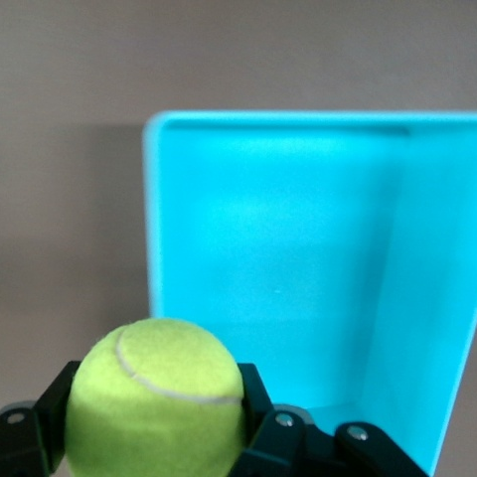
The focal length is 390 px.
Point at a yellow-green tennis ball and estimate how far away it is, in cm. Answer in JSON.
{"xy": [157, 398], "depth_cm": 11.4}
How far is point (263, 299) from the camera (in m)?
0.389
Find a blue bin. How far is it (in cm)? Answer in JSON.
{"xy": [425, 299], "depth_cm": 35.5}
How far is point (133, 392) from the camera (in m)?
0.116
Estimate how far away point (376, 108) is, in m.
0.347
